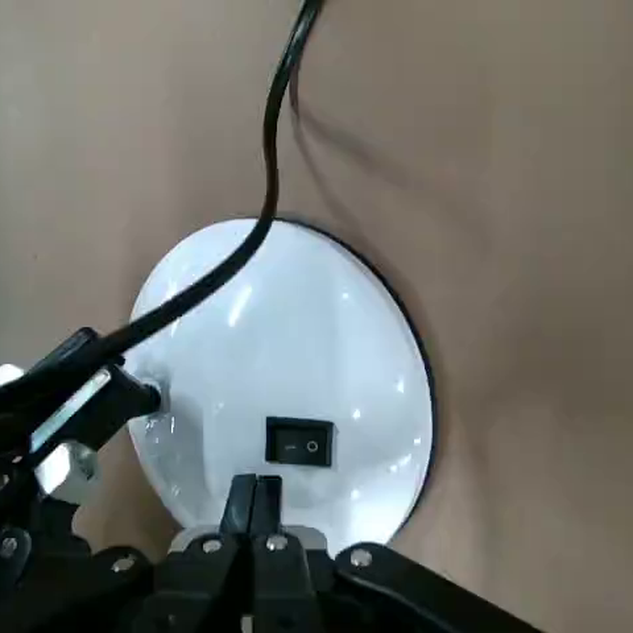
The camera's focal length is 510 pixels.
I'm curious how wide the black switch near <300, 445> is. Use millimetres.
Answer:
Maybe 17 millimetres.
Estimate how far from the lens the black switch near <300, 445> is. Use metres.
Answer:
Approximately 0.180 metres.
